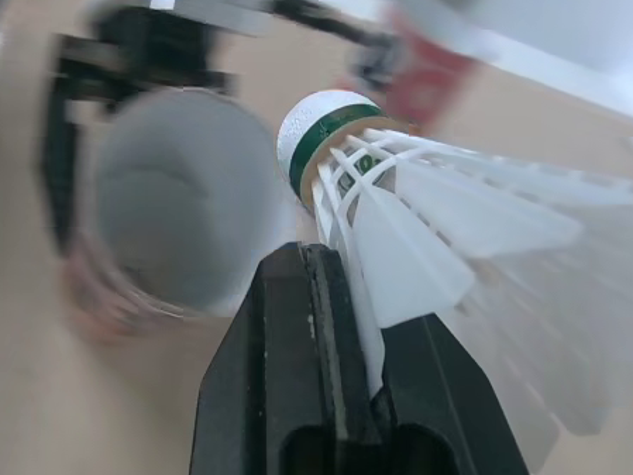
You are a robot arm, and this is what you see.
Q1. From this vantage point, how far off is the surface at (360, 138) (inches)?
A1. 4.1 in

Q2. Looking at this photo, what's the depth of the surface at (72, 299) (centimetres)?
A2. 25.2 cm

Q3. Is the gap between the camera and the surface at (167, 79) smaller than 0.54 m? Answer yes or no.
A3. yes

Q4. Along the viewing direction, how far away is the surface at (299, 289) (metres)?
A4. 0.072 m

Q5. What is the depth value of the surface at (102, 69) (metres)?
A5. 0.209 m

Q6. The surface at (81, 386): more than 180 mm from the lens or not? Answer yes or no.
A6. yes

